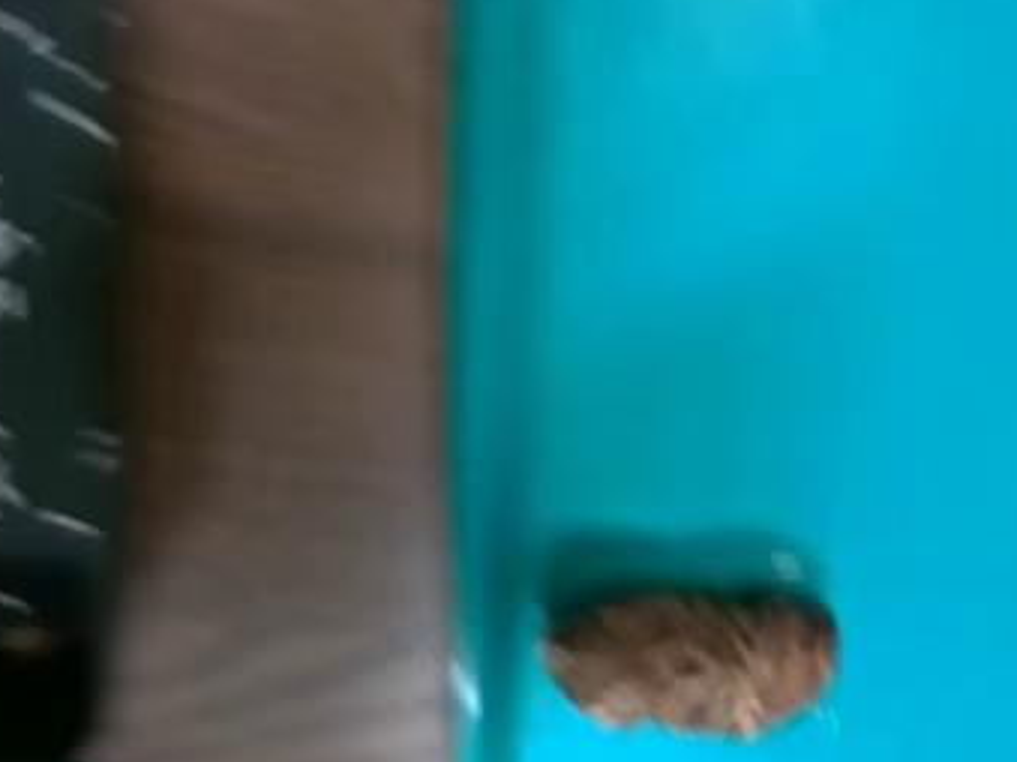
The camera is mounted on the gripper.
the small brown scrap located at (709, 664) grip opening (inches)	1.1
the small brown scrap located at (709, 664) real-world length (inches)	2.4
